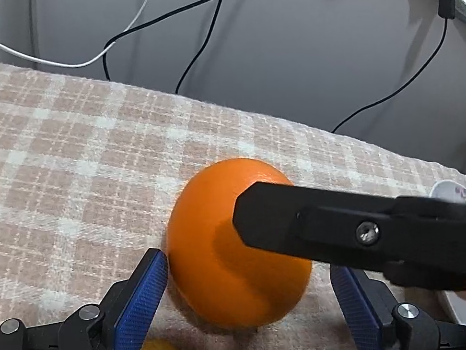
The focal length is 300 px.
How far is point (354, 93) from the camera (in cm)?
41.6
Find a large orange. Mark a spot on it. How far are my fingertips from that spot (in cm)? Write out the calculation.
Where the fingertips would meet: pixel (250, 253), depth ≈ 13.1 cm
Large orange: pixel (236, 284), depth ≈ 9.7 cm
Ahead = object depth - fingertip depth = 9.7 - 13.1 = -3.4 cm
Right of the fingertips ≈ -0.5 cm
Down from the fingertips ≈ 0.2 cm
Total distance = √(ahead² + right² + down²) = √((-3.4)² + (-0.5)² + 0.2²) = 3.4 cm
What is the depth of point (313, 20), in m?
0.321
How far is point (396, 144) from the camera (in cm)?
51.3
